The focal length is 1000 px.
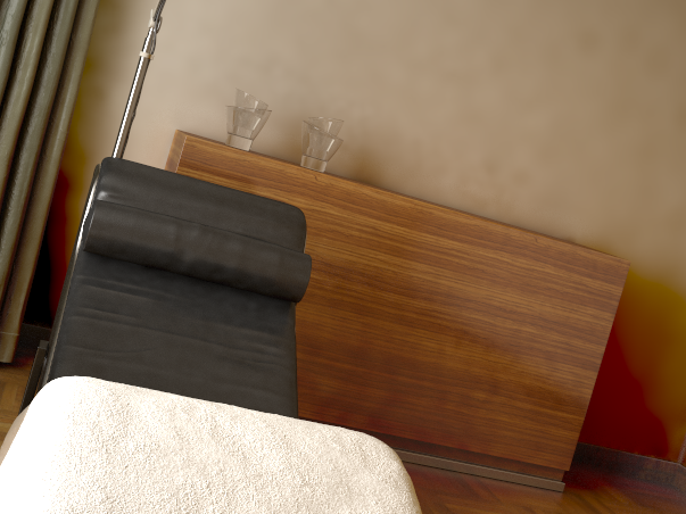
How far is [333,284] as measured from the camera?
11.2 feet

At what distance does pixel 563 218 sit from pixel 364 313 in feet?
3.54

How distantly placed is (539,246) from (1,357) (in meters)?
1.85

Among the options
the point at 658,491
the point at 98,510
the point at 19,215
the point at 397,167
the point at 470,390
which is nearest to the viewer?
the point at 98,510

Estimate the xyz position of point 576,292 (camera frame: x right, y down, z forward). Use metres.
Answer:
(0.85, 0.13, 3.62)

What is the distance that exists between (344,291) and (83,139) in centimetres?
106

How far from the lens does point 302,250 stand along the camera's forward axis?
8.95 feet

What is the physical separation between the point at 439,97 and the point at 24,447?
264 cm

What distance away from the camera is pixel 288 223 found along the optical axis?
8.98 feet

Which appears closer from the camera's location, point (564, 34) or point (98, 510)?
point (98, 510)

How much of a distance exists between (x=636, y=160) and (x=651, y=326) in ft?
2.35

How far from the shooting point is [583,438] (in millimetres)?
4232

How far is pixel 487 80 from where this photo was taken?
3871 mm

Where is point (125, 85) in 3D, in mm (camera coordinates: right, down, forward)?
(-763, -604, 3557)

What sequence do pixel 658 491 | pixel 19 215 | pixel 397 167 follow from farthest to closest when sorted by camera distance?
pixel 658 491
pixel 397 167
pixel 19 215

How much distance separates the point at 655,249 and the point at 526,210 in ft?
2.05

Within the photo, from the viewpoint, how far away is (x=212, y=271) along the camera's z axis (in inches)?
99.3

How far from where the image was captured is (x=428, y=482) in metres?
3.41

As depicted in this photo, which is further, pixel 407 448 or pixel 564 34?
pixel 564 34

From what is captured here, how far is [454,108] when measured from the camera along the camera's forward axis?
12.7ft

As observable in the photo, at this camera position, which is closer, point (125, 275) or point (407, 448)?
point (125, 275)

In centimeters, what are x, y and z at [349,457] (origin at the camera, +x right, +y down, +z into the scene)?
(1, 33, 166)

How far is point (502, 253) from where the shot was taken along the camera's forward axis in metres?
3.53
